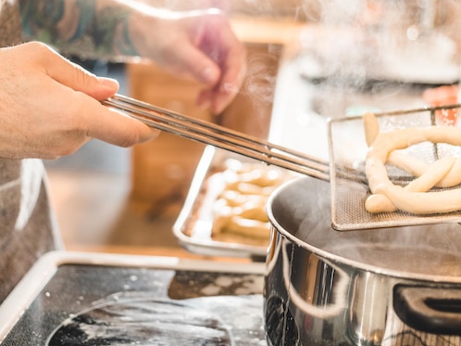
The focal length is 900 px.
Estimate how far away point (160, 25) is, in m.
0.981
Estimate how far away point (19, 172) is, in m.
0.876
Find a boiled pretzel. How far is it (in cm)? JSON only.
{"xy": [429, 172], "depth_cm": 73.0}
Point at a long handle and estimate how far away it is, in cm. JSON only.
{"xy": [221, 137], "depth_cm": 71.4}
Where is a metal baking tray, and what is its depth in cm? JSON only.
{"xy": [204, 216], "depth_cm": 114.3}
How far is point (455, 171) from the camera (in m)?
0.726
